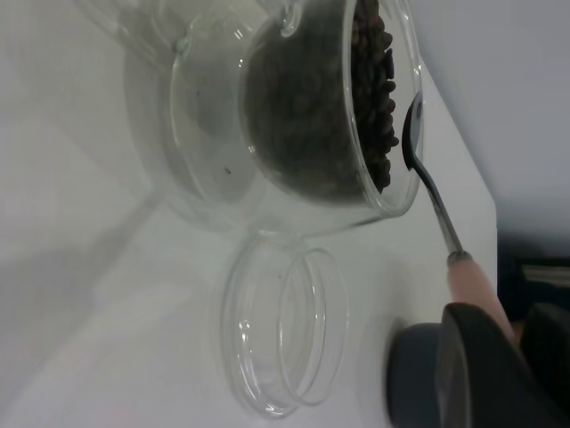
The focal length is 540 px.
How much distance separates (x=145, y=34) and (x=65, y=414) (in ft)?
0.429

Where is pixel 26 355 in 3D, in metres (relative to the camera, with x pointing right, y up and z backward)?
(-0.074, -0.038, -0.154)

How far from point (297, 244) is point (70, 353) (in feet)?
0.497

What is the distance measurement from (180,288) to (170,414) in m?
0.047

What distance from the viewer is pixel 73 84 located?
17.0 centimetres

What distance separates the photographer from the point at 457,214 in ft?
2.297

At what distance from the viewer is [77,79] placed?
0.172m

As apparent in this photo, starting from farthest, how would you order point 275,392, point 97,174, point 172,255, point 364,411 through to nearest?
point 364,411, point 275,392, point 172,255, point 97,174

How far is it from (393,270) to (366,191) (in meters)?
0.264

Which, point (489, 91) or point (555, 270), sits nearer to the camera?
point (489, 91)

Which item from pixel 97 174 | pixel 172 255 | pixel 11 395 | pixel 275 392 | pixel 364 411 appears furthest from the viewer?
pixel 364 411

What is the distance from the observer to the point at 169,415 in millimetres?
206

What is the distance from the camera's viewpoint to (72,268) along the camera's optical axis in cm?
16.9

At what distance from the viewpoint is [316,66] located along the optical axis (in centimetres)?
18.6

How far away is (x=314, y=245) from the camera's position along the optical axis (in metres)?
0.318

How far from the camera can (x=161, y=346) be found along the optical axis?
20.2cm

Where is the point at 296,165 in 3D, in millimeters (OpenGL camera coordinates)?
(2, 21, -202)

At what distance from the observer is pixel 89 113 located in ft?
0.575

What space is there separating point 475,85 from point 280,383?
0.475m

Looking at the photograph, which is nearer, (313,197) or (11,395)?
(11,395)

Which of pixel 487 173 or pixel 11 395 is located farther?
pixel 487 173

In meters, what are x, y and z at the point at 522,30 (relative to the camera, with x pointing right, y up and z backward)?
(0.215, 0.177, -0.513)

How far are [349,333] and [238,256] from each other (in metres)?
0.141
